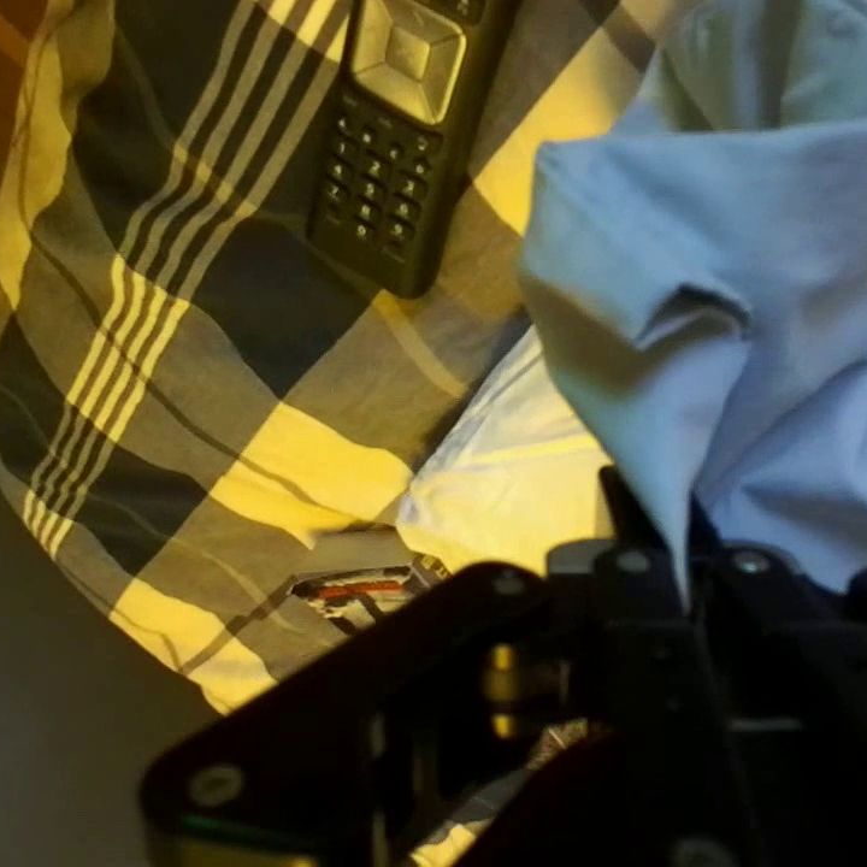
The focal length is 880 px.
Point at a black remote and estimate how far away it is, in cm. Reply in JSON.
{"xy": [426, 43], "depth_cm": 26.4}
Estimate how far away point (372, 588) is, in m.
0.498
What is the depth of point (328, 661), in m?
0.104
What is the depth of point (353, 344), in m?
0.382
